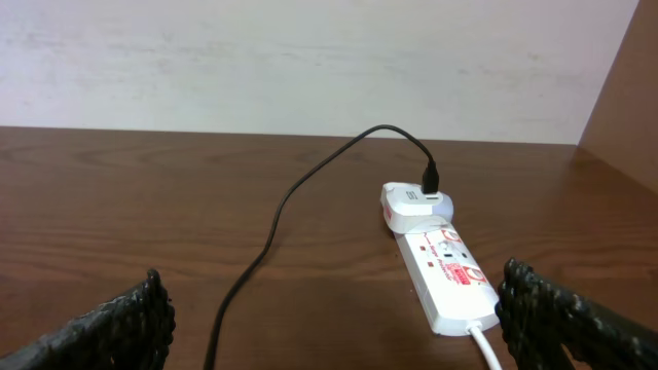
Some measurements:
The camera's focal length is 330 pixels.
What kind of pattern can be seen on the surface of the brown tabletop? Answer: Wood grain
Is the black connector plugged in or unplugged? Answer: The black connector is plugged in.
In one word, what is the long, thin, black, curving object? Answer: Cable
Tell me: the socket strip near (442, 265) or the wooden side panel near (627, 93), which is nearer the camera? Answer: The socket strip
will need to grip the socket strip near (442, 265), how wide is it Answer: 0.062 m
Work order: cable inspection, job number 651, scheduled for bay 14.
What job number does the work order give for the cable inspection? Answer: The job number is 651.
